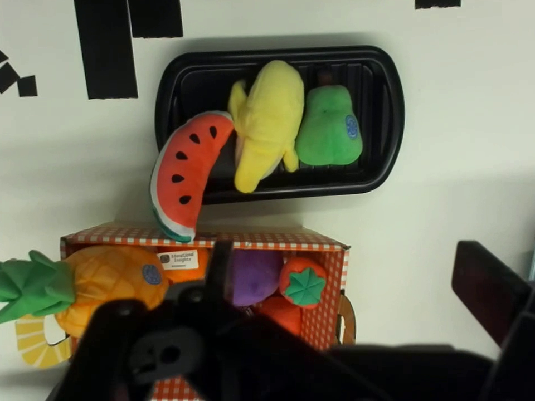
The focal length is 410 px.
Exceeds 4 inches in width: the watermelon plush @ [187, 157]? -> No.
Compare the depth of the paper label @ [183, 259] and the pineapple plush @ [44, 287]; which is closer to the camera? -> pineapple plush
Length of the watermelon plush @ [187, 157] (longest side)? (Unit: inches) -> 4.7
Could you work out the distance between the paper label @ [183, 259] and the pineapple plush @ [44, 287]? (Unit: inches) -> 5.4
